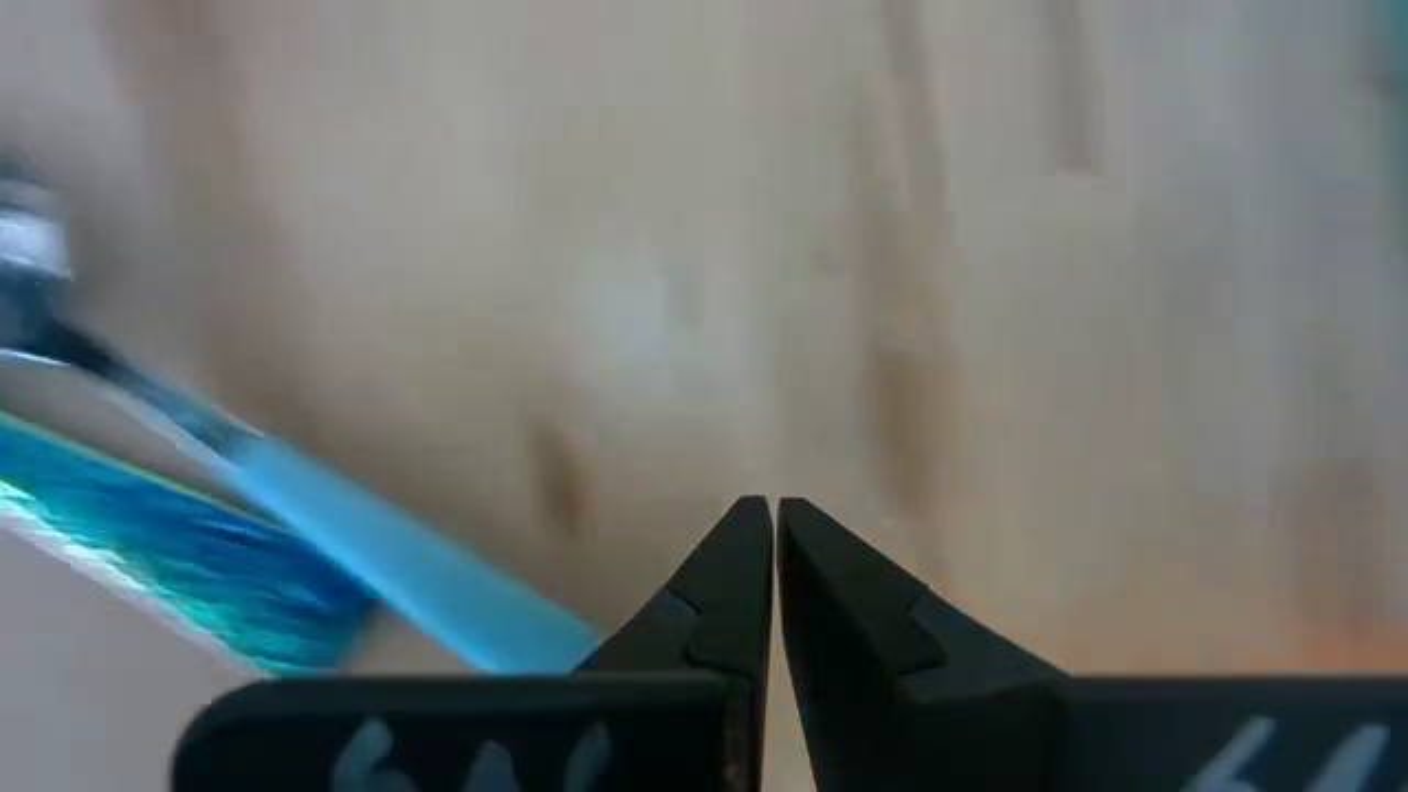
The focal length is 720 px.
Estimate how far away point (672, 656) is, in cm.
6.1
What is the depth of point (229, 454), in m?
0.105
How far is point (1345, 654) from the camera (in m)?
0.187
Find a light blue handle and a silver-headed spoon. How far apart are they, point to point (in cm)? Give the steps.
Light blue handle: pixel (515, 636), depth ≈ 11.4 cm
Silver-headed spoon: pixel (471, 606), depth ≈ 11.3 cm
Gap in the image plane ≈ 0.9 cm
Depth gap = 11.4 - 11.3 = 0.1 cm
Straight-line distance = √(gap in the image plane² + depth gap²) = √(0.9² + 0.1²) = 0.9 cm
